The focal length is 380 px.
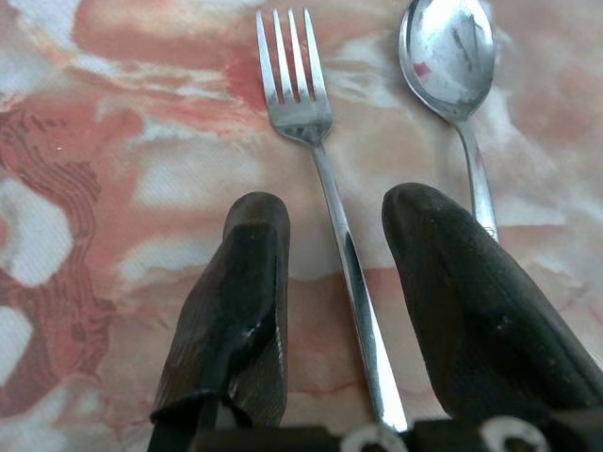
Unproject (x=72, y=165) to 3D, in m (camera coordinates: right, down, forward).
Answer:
(-0.076, -0.020, 0.125)

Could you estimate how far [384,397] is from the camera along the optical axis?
9.8 centimetres

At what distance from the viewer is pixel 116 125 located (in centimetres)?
13.3

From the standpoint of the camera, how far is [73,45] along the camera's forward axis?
148 mm

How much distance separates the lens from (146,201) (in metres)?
0.121

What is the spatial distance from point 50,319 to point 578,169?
0.189 metres

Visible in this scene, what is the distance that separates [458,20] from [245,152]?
3.69 inches

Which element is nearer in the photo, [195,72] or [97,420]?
[97,420]

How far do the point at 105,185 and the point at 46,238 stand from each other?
24 millimetres

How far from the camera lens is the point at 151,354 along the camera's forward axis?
10.1 cm

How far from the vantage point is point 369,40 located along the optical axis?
162mm

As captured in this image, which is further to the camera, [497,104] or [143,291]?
[497,104]

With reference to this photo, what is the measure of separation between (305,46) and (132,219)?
98mm

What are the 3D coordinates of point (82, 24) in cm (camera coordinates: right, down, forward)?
(-8.9, -8.2, 15.3)

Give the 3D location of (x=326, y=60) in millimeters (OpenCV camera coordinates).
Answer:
(11, -68, 154)

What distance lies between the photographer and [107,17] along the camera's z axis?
0.156m

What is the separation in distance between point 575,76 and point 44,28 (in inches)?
8.98

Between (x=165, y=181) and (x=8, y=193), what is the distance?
0.160ft

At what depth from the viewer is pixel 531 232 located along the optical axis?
0.130 meters

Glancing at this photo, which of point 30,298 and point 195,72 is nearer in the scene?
point 30,298

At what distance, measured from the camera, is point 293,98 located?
0.140 metres
